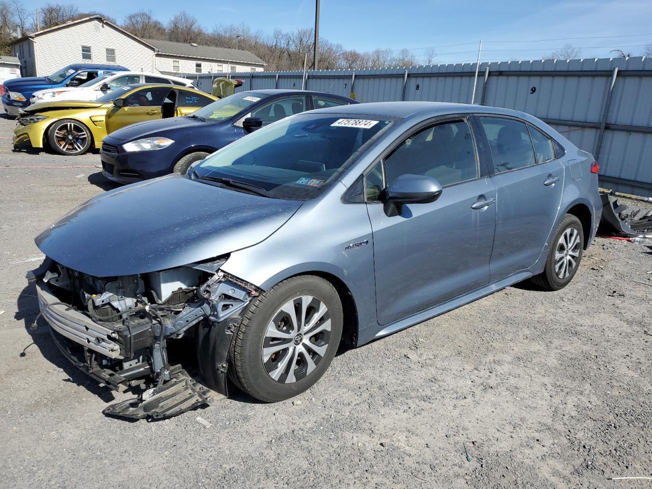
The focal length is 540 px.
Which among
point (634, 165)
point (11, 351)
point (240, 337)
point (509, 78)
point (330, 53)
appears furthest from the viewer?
point (330, 53)

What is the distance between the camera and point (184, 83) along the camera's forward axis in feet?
58.1

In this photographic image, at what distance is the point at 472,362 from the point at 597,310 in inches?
68.6

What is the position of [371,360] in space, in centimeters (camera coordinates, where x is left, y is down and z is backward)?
(-32, 81, -380)

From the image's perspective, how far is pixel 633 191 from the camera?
10.5 metres

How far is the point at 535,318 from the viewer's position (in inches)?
183

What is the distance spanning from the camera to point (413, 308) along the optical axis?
3.75 meters

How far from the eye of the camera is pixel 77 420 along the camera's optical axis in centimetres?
296

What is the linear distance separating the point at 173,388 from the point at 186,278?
59cm

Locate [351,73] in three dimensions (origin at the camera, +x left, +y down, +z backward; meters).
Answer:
(-0.84, -5.58, -17.70)

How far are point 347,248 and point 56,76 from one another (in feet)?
69.7

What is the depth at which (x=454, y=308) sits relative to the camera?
4.04 m

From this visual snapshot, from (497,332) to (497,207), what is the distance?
1.01 meters

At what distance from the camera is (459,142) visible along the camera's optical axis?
13.6ft

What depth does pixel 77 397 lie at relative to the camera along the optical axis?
3160mm

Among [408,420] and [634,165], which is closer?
[408,420]

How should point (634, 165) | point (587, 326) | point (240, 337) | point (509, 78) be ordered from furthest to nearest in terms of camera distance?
point (509, 78), point (634, 165), point (587, 326), point (240, 337)

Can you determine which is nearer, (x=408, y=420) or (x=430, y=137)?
(x=408, y=420)

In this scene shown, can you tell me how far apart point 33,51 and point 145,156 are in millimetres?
42980

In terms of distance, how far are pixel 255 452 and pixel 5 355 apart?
1949 millimetres

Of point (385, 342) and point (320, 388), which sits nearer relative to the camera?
point (320, 388)

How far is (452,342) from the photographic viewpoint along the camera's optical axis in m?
4.14

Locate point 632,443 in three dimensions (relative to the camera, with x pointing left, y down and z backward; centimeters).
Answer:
(-168, 109, -297)
